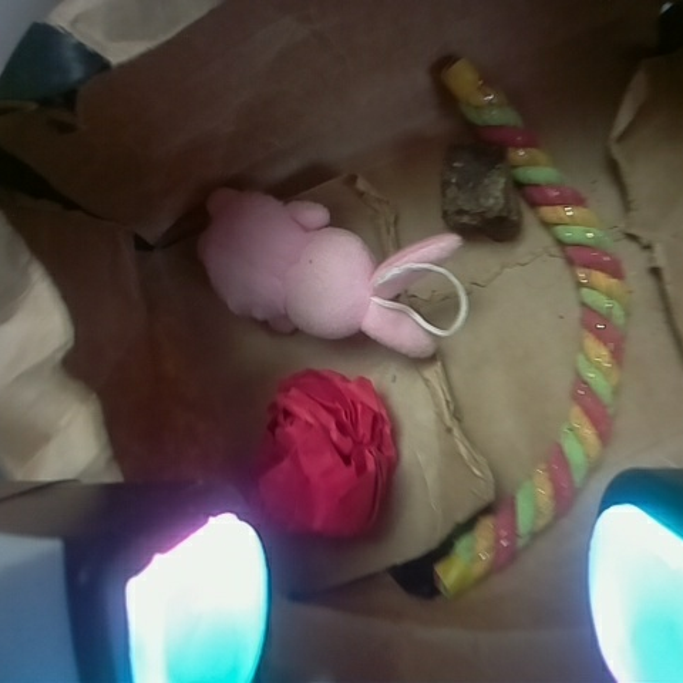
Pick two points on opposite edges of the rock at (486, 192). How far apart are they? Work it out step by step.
True size: about 2.8 cm
Opposite edges: (441, 192), (514, 192)
Size in pixels = 514 - 441 = 73 px
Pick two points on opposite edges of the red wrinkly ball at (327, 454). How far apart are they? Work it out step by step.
True size: about 5.9 cm
Opposite edges: (310, 534), (345, 376)
Size in pixels = sqrt((345 - 310)^2 + (534 - 376)^2) = 162 px
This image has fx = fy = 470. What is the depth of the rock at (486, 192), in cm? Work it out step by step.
Depth = focal length * true size / size in pixels = 470 * 2.8 / 73 = 18.0 cm
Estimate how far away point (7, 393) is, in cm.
8.6
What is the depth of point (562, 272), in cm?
20.5
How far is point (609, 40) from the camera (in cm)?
20.3
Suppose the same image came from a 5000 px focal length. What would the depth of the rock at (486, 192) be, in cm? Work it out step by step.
Depth = focal length * true size / size in pixels = 5000 * 2.8 / 73 = 191.8 cm
